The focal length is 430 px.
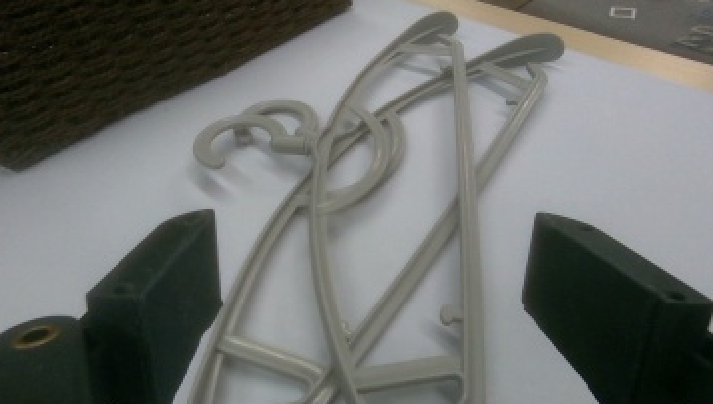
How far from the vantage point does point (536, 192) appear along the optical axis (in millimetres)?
286

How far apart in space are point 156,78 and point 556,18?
2018 mm

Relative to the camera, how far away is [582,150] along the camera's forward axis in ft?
1.031

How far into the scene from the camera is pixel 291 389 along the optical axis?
0.655ft

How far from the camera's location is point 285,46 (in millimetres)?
435

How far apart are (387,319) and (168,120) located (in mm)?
251

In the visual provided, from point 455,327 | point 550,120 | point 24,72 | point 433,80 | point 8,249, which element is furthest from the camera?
point 433,80

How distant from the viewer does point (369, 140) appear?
0.327 metres

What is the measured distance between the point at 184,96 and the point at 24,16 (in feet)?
0.416

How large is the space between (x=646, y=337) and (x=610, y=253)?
0.016m

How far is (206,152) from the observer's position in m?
0.291

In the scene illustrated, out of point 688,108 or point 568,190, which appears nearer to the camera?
point 568,190

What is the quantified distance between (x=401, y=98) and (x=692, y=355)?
301 mm

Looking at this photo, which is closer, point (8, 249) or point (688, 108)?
point (8, 249)

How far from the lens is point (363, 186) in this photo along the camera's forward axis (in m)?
0.284

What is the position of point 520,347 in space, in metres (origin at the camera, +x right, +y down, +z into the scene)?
(0.079, 0.070, 0.213)

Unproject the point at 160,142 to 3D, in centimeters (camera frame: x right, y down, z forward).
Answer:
(-15.4, -4.7, 33.2)

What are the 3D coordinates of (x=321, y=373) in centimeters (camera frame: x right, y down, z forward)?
(-1.7, 8.0, 20.2)

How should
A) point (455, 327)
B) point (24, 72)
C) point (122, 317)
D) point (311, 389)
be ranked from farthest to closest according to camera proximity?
point (24, 72)
point (455, 327)
point (311, 389)
point (122, 317)

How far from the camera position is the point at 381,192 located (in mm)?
289

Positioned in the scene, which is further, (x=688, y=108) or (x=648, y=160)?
(x=688, y=108)

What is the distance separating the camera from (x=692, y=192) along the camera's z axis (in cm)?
28.4

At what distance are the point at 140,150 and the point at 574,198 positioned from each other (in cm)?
31.0
